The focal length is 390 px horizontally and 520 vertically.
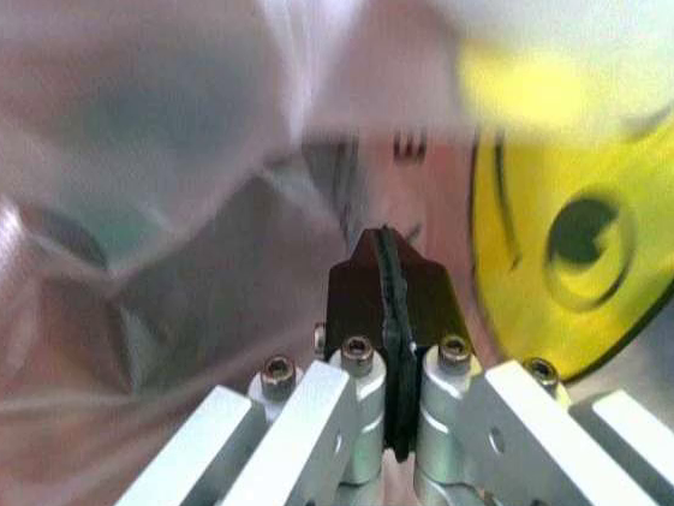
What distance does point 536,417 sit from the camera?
2.57 inches

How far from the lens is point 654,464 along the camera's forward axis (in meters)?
0.062

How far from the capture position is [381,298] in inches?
4.31

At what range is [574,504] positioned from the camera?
57 mm

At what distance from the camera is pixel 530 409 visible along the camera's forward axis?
67 millimetres

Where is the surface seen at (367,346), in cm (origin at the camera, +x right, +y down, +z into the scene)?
(0.7, 1.6, 9.0)

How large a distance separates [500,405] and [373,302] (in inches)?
1.75

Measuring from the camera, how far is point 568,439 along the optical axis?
0.062 meters

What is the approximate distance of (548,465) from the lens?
6.0 cm

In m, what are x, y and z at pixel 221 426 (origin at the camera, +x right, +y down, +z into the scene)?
(-0.022, 0.025, 0.074)

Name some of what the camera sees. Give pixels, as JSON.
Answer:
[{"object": "yellow smiley", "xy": [590, 238]}]

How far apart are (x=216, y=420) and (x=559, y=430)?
61 mm

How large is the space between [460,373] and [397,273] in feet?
0.113

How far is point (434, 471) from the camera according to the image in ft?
0.308
